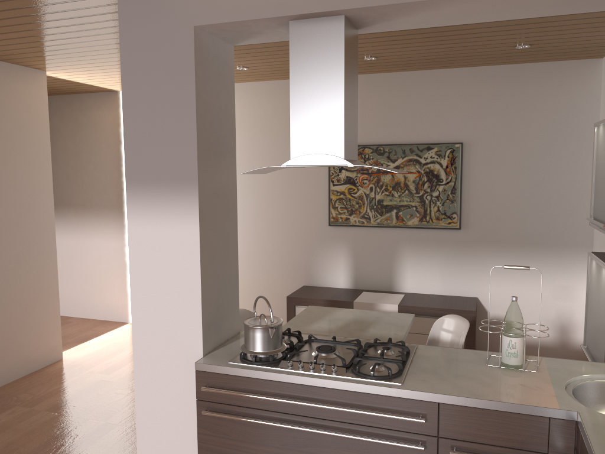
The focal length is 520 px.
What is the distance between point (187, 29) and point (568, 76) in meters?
3.52

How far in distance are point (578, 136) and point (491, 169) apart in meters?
0.74

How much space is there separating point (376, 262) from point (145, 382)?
300cm

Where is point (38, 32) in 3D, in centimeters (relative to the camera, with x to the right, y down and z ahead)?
(-174, -128, 345)

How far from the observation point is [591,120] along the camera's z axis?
4.44m

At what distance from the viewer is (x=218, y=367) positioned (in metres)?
2.39

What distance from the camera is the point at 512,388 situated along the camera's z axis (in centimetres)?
212

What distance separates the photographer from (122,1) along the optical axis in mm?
2444

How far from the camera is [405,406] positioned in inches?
83.4

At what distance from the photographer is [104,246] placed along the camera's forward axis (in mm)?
6244

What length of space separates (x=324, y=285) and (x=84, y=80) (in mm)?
3168

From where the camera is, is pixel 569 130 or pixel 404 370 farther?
pixel 569 130

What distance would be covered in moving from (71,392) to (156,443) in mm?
2020

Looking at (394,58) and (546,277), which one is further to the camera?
(546,277)

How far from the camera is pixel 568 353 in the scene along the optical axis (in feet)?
15.4

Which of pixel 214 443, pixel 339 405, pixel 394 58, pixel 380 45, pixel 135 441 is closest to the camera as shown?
pixel 339 405

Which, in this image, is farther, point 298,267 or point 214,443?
point 298,267

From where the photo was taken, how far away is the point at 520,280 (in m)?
4.76

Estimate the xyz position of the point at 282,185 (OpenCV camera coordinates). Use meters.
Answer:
(-0.20, -0.43, 5.42)

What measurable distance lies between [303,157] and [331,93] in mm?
295

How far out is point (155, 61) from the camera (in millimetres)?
2418

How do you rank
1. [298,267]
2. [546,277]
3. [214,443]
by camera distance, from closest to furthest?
1. [214,443]
2. [546,277]
3. [298,267]

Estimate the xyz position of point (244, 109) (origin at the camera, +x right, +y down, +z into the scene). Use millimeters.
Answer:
(-601, -1224, 5469)
